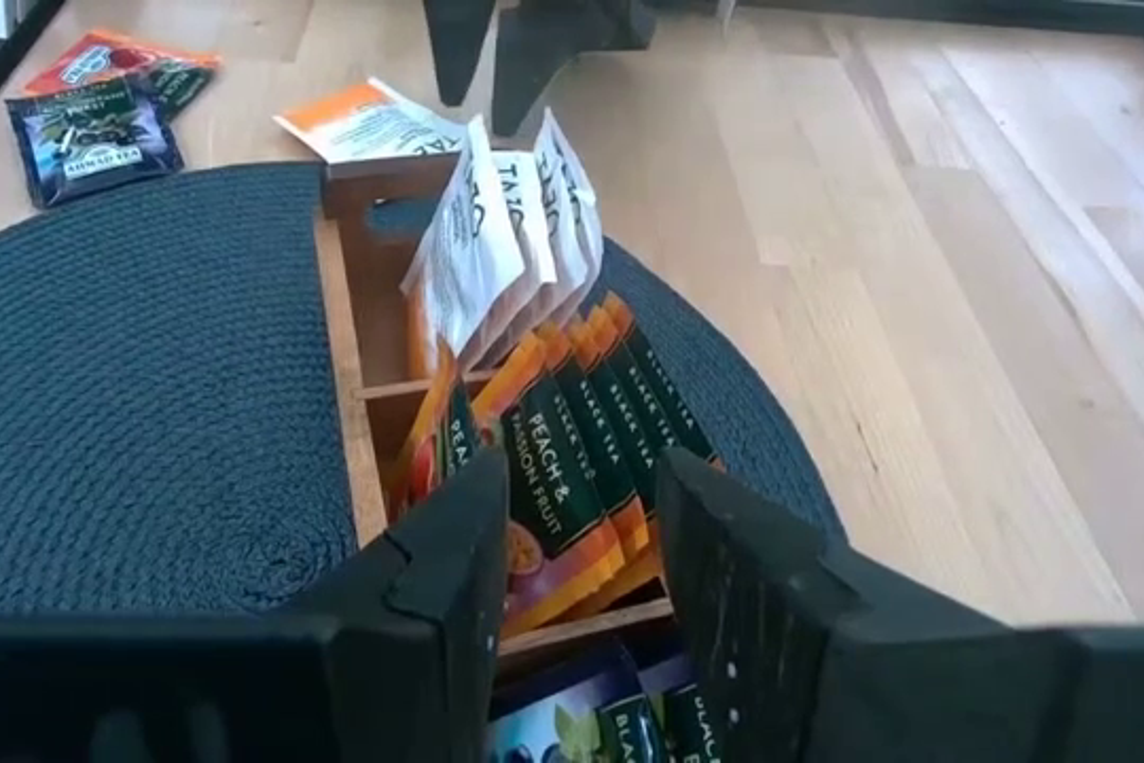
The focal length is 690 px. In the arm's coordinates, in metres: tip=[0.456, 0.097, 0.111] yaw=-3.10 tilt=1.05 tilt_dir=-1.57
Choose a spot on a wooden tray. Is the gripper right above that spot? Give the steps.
Wooden tray: at (363, 257)
Going straight down, the gripper lands at: (542, 650)
Error right in the picture ≈ -0.062 m
Error up in the picture ≈ 0.138 m
Picture right, in the arm's axes = (cos(yaw), sin(yaw)) = (cos(-3.10), sin(-3.10)) = (-0.999, -0.042)
Picture up, in the arm's axes = (-sin(yaw), cos(yaw)) = (0.042, -0.999)
Move = error right × picture right + error up × picture up = -0.062 × (-0.999, -0.042) + 0.138 × (0.042, -0.999) = (0.068, -0.135) m
New position = tip + move = (0.456, 0.097) + (0.068, -0.135) = (0.524, -0.038) m
Length of the move = √(0.068² + (-0.135)²) = 0.151 m
Lined up (within 0.02 m)? 0.151 ≥ 0.02, so no
